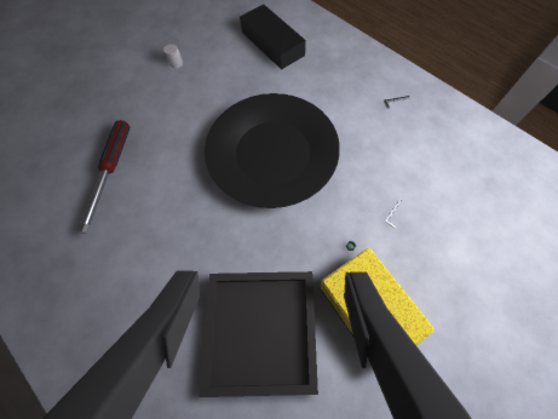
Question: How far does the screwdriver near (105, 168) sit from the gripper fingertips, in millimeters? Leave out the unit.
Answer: 349

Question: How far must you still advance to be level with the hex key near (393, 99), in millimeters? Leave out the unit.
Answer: 360

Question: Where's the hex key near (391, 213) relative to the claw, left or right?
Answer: right

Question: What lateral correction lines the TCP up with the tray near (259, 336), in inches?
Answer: 0.9 to the left

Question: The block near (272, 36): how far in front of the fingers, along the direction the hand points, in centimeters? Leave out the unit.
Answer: 41.0

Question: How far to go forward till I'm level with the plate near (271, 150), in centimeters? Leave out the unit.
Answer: 30.3

